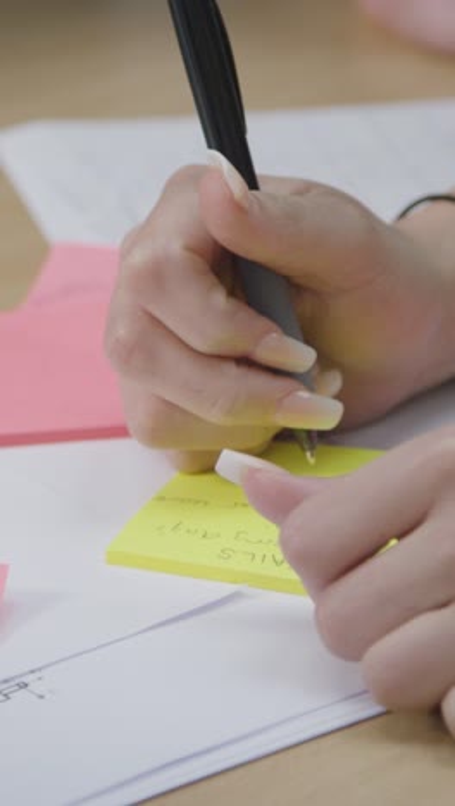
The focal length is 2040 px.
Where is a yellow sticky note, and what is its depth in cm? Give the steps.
Position in the image: (221, 526)
Endpoints: (107, 560), (376, 453)
Size in the image = √((376 − 107)² + (560 − 453)²) = 289 px
Real size ≈ 7.6 cm
Depth = focal length × real size / size in the image = 2040 × 7.6 / 289 = 53.6 cm
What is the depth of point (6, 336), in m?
0.666
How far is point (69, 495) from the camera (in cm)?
56.8
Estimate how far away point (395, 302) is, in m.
0.596
